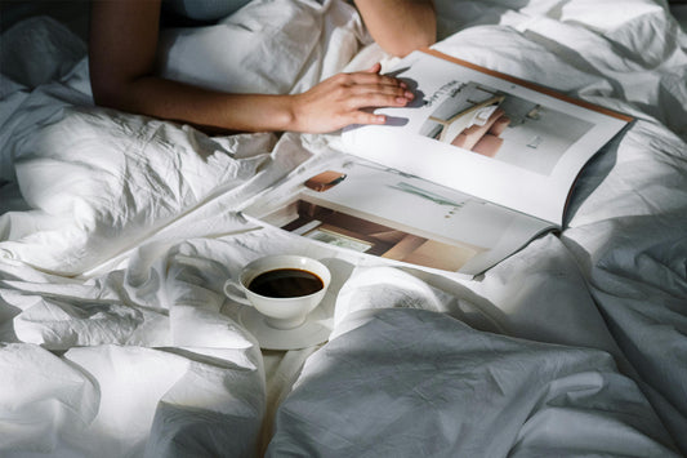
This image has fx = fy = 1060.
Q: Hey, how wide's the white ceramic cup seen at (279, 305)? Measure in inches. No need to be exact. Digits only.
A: 3
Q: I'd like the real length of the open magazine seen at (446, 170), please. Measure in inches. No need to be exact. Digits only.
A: 20
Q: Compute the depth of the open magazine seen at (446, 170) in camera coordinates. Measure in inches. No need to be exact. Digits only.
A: 56
